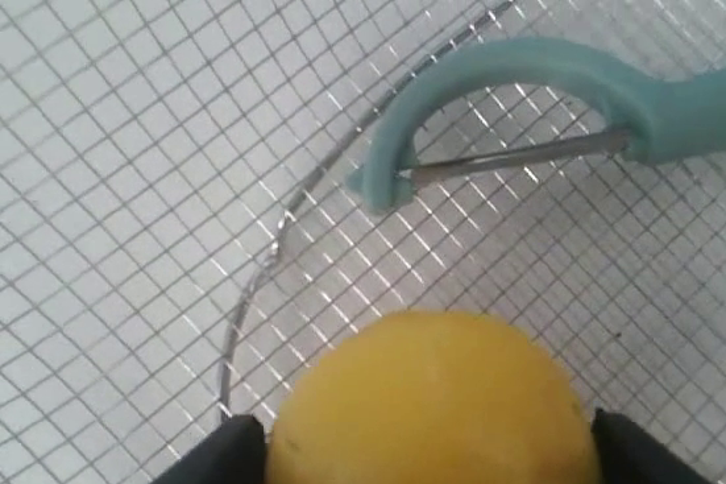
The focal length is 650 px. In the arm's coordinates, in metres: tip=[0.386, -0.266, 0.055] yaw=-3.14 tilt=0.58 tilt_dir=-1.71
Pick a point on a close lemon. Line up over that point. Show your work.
Close lemon: pixel (435, 475)
Going straight down, the gripper lands at: (428, 460)
Gap right in the image ≈ -0.002 m
Gap up in the image ≈ -0.001 m
Image right, in the arm's axes = (cos(yaw), sin(yaw)) = (cos(-3.14), sin(-3.14)) = (-1.000, -0.002)
Image up, in the arm's axes = (-sin(yaw), cos(yaw)) = (0.002, -1.000)
Move = gap right · image right + gap up · image up = -0.002 · (-1.000, -0.002) + (-0.001) · (0.002, -1.000) = (0.002, 0.001) m
Goal = tip + move = (0.386, -0.266) + (0.002, 0.001) = (0.388, -0.265) m
Length of the move = √(0.002² + 0.001²) = 0.002 m
Lined up to begin with (within 0.02 m)? 0.002 < 0.02, so yes
